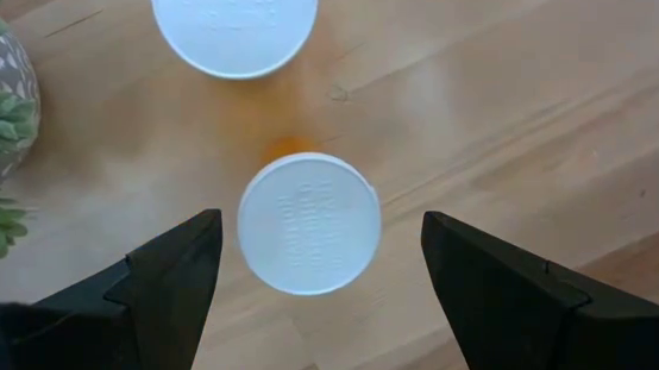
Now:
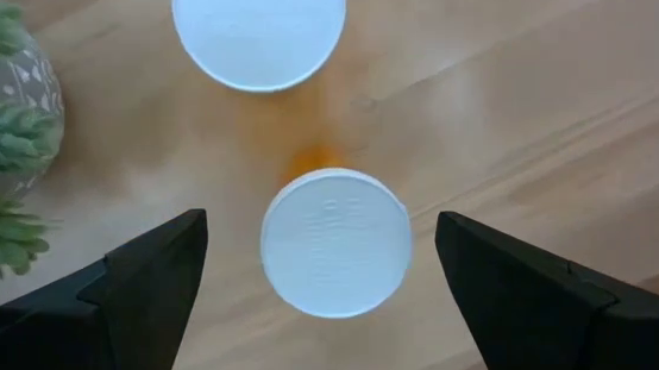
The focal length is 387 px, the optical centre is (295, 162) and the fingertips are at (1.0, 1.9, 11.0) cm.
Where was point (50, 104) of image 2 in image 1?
[26, 91]
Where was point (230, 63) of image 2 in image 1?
[209, 52]
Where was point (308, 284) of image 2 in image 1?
[282, 262]
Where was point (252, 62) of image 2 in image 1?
[230, 49]
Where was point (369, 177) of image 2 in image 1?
[341, 161]
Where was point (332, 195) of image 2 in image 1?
[306, 178]
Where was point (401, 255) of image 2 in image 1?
[370, 236]
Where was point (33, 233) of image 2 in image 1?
[11, 217]
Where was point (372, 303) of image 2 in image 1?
[342, 281]
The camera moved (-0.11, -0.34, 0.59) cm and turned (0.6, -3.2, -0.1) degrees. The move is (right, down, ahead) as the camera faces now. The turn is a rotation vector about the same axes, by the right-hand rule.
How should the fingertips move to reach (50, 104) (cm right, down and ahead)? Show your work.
Match in image 1: (26, 91)
Lens distortion: small
With the camera's turn undone = (26, 91) rotated by (-0.6, 3.2, 0.1) degrees = (57, 97)
Parallax in x = 57 − 50 = 7 px, too small to triangulate
Depth ≈ 14.0 cm
Right of the camera = (x − centre x) × depth ÷ focal length = (50 − 295) × 14.0 ÷ 387 = -8.9 cm
Down from the camera = (y − centre y) × depth ÷ focal length = (104 − 162) × 14.0 ÷ 387 = -2.1 cm
From the fingertips = (right, down, depth) − fingertips = (-8.9, -2.1, 14.0) − (1.0, 1.9, 11.0) = (-9.9, -4.0, 3.0) cm
Is that point where the fingertips would close? no
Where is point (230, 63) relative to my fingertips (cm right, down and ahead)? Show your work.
Match in image 1: (209, 52)
Lens distortion: small
With the camera's turn undone = (209, 52) rotated by (-0.6, 3.2, 0.1) degrees = (232, 57)
Parallax in y = 57 − 63 = -6 px, too small to triangulate
Depth ≈ 9.9 cm
Right of the camera = (x − centre x) × depth ÷ focal length = (230 − 295) × 9.9 ÷ 387 = -1.7 cm
Down from the camera = (y − centre y) × depth ÷ focal length = (63 − 162) × 9.9 ÷ 387 = -2.5 cm
From the fingertips = (right, down, depth) − fingertips = (-1.7, -2.5, 9.9) − (1.0, 1.9, 11.0) = (-2.7, -4.4, -1.1) cm
Is that point where the fingertips would close? no
